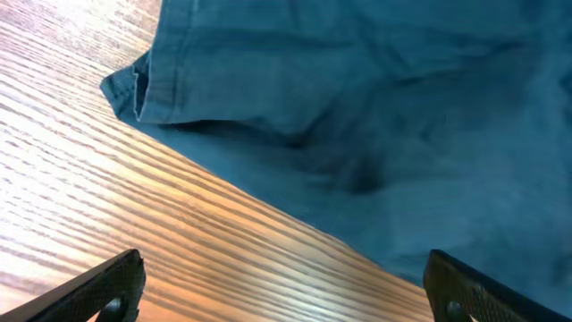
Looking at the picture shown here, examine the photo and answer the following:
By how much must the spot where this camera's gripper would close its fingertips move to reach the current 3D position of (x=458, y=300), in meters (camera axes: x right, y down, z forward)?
(0.048, 0.004, -0.017)

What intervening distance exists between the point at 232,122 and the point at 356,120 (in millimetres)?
84

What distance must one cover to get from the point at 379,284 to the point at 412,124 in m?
0.141

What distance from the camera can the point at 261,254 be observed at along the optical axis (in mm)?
214

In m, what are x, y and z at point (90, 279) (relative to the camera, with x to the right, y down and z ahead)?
(-0.048, 0.029, 0.071)

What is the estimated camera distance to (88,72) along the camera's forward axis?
6.13 inches

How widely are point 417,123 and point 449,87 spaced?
0.114ft

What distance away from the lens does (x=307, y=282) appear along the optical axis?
0.232 m

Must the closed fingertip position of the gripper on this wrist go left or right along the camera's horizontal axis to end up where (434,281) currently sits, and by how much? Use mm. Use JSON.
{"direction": "right", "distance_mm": 47}

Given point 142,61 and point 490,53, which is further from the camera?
point 490,53

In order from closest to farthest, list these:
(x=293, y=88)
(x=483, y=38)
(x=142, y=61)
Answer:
(x=142, y=61)
(x=293, y=88)
(x=483, y=38)

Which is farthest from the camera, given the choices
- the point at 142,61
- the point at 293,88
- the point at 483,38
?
the point at 483,38

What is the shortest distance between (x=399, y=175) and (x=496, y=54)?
11.3 cm

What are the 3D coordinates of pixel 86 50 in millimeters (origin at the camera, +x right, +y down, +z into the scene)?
(-107, -59, 153)

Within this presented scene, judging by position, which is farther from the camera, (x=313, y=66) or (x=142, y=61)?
(x=313, y=66)

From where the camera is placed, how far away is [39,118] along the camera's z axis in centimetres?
15.6

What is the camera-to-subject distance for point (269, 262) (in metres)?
0.218

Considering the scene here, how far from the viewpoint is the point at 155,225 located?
189 mm

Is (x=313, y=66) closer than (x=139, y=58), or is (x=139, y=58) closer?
(x=139, y=58)

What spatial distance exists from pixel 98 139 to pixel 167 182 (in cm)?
4.5

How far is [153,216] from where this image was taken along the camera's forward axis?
187 millimetres

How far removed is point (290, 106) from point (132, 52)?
94 mm

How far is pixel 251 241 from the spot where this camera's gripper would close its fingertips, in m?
0.119

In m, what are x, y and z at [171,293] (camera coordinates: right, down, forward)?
(-0.082, 0.094, 0.206)

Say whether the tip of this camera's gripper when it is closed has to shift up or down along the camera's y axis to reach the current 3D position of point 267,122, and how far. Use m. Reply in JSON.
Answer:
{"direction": "up", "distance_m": 0.058}

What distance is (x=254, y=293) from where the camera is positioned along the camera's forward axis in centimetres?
22.3

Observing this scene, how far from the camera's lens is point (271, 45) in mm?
171
